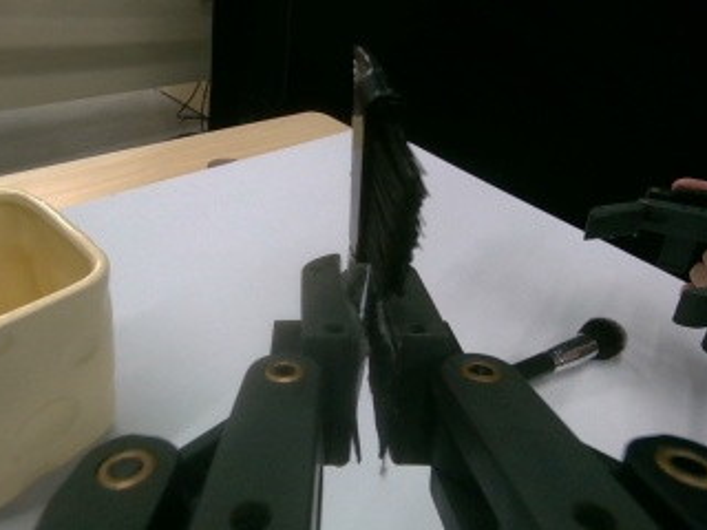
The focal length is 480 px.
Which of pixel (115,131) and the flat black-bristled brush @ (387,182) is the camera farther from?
Pixel (115,131).
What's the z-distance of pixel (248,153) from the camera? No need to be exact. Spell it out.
Five hundred sixty-two millimetres.
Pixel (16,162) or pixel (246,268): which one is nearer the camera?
Pixel (246,268).
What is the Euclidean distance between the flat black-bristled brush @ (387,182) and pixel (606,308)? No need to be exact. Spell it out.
Four hundred forty-five millimetres.
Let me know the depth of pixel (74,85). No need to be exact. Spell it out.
One thousand three hundred ninety-one millimetres.
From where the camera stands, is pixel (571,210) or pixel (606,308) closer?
Pixel (606,308).
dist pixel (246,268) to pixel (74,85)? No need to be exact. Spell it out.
One thousand three hundred ninety-six millimetres.
